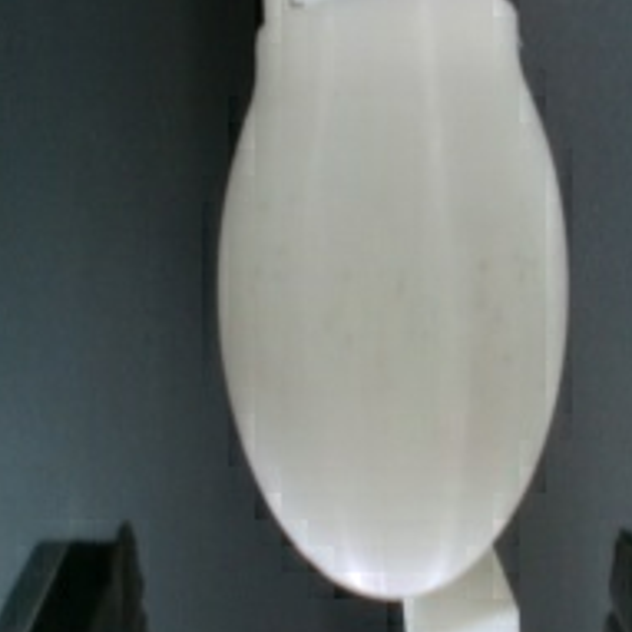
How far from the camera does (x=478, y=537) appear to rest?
8.0cm

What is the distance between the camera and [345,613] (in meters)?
0.137

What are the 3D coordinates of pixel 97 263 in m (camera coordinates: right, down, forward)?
(-0.050, -0.007, 0.122)

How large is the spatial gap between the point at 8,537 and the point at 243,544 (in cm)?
5.6

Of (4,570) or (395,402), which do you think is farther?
(4,570)

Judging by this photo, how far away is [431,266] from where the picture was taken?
0.067 metres

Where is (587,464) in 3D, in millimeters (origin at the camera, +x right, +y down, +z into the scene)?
(70, 22, 133)

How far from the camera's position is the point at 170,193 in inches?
4.73

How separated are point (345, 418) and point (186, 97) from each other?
2.60 inches

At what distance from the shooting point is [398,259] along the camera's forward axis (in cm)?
6.7

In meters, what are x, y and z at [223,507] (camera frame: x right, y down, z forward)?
(-0.023, 0.027, 0.131)

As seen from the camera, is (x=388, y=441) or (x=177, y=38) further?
(x=177, y=38)

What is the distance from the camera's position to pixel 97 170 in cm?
11.9

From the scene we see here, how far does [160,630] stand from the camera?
136 mm

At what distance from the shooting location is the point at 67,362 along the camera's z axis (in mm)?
125

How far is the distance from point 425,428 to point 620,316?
0.083 meters

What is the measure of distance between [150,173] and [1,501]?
58 millimetres

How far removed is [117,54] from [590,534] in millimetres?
134

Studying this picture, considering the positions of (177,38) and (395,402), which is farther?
(177,38)

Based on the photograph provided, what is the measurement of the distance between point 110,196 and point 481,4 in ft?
0.278

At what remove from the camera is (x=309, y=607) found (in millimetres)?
136
